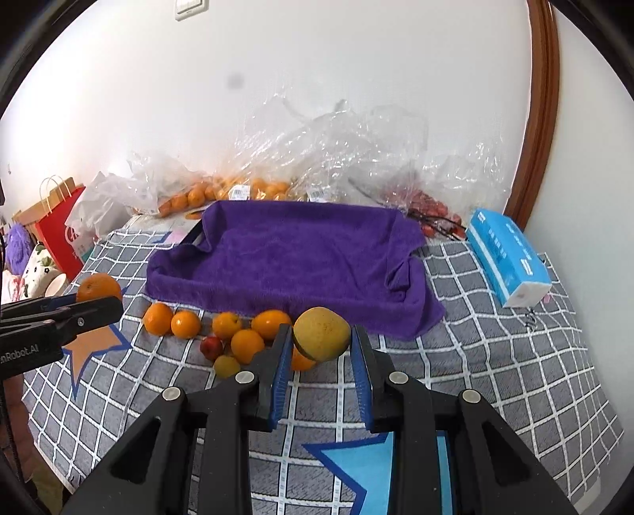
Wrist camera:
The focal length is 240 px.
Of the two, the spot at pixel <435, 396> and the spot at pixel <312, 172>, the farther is the spot at pixel <312, 172>.
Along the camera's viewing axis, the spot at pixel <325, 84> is 0.383 meters out.
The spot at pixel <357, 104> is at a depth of 0.407 meters.
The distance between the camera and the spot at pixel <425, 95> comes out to 0.370 meters.
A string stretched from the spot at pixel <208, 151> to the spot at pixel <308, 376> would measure 0.537 meters.
